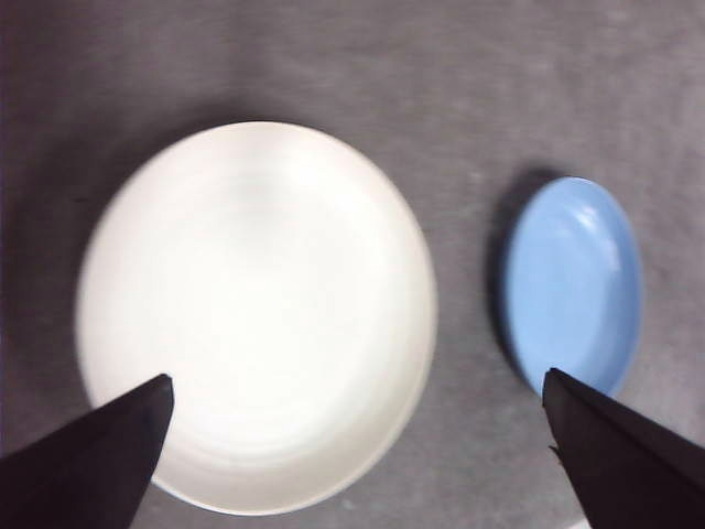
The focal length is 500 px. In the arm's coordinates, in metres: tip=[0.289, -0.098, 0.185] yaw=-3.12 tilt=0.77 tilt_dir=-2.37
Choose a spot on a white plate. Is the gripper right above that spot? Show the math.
White plate: pixel (256, 314)
Spot straight below the gripper: (178, 360)
Error right in the image ≈ 0.041 m
Error up in the image ≈ 0.023 m
Image right, in the arm's axes = (cos(yaw), sin(yaw)) = (cos(-3.12), sin(-3.12)) = (-1.000, -0.022)
Image up, in the arm's axes = (-sin(yaw), cos(yaw)) = (0.022, -1.000)
Move = error right × image right + error up × image up = 0.041 × (-1.000, -0.022) + 0.023 × (0.022, -1.000) = (-0.040, -0.024) m
Goal = tip + move = (0.289, -0.098) + (-0.040, -0.024) = (0.249, -0.122) m
Distance to move = √((-0.040)² + (-0.024)²) = 0.047 m
Lined up (within 0.02 m)? 0.047 ≥ 0.02, so no
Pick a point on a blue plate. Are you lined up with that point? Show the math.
Blue plate: pixel (573, 281)
Spot straight below the gripper: (178, 360)
Error right in the image ≈ 0.337 m
Error up in the image ≈ 0.057 m
Image right, in the arm's axes = (cos(yaw), sin(yaw)) = (cos(-3.12), sin(-3.12)) = (-1.000, -0.022)
Image up, in the arm's axes = (-sin(yaw), cos(yaw)) = (0.022, -1.000)
Move = error right × image right + error up × image up = 0.337 × (-1.000, -0.022) + 0.057 × (0.022, -1.000) = (-0.336, -0.064) m
Goal = tip + move = (0.289, -0.098) + (-0.336, -0.064) = (-0.047, -0.162) m
Distance to move = √((-0.336)² + (-0.064)²) = 0.342 m
Lined up (within 0.02 m)? 0.342 ≥ 0.02, so no
